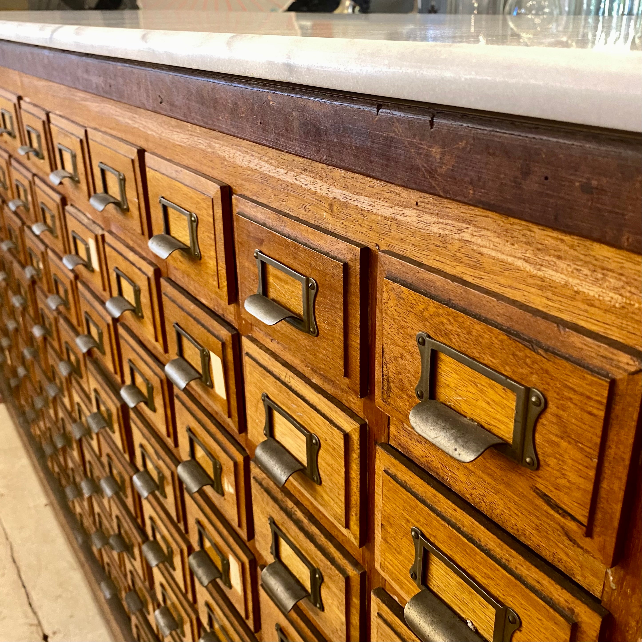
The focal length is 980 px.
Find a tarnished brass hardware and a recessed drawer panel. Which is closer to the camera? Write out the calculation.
Tarnished brass hardware: pixel (465, 428), depth ≈ 50.8 cm
Recessed drawer panel: pixel (306, 440), depth ≈ 66.4 cm
Compare the depths: 50.8 < 66.4
Answer: tarnished brass hardware
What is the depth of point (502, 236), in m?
0.48
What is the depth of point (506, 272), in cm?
48.1
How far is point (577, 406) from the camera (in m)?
0.46
